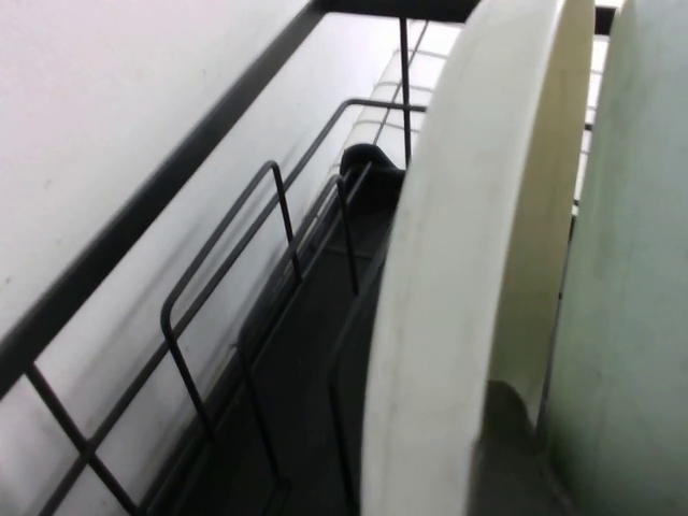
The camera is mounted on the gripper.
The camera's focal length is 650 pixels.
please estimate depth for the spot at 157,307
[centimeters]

approximately 24.7 cm

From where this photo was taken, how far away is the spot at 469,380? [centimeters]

approximately 10.2 cm

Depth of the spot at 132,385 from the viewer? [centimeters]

approximately 23.7 cm

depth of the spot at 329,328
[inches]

approximately 12.6 in

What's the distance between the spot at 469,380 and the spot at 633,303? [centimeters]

approximately 2.6 cm

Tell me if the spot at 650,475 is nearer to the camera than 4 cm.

no

